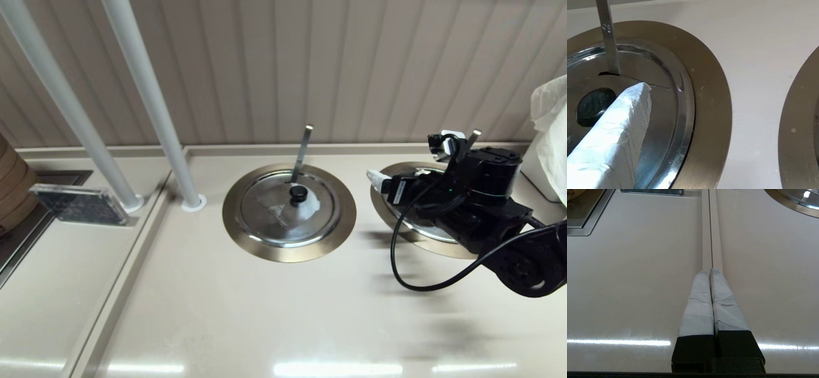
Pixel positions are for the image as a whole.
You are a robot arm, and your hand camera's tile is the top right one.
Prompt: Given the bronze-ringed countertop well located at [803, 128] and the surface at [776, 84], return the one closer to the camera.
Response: The bronze-ringed countertop well located at [803, 128]

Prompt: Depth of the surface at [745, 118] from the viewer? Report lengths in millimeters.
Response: 254 millimeters

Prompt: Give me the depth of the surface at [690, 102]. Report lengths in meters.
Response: 0.282 meters

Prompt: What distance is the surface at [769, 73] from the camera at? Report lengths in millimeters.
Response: 272 millimeters

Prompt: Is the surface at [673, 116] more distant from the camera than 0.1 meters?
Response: Yep

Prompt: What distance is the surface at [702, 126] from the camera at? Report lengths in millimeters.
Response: 264 millimeters

